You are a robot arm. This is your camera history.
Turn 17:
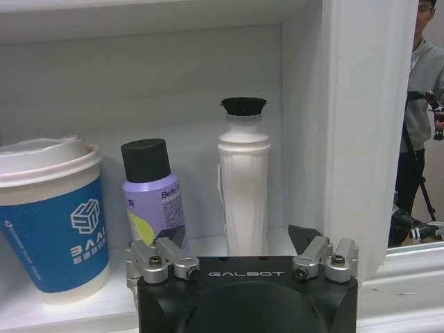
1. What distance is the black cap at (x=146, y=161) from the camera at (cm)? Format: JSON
{"value_cm": 20.4}
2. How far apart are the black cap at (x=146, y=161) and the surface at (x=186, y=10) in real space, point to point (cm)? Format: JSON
{"value_cm": 10.6}
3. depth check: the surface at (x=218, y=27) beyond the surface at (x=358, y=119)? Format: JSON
{"value": true}
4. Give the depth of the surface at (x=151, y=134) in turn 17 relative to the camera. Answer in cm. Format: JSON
{"value_cm": 26.3}
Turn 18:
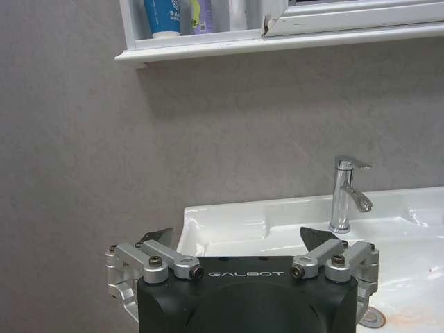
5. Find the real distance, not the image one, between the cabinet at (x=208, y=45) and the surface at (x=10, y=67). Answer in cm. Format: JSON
{"value_cm": 50.3}
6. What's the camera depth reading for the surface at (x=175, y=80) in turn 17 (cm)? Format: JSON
{"value_cm": 25.0}
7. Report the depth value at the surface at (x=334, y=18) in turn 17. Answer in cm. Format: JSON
{"value_cm": 14.5}
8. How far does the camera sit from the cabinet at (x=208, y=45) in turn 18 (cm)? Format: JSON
{"value_cm": 53.6}
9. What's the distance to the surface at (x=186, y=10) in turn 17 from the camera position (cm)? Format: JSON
{"value_cm": 17.2}
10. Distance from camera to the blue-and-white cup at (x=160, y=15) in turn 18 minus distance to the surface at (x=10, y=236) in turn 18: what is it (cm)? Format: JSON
{"value_cm": -22.7}
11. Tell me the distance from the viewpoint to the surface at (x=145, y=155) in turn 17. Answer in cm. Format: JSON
{"value_cm": 20.3}
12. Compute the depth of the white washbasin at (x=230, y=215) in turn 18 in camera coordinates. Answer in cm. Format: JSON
{"value_cm": 72.2}
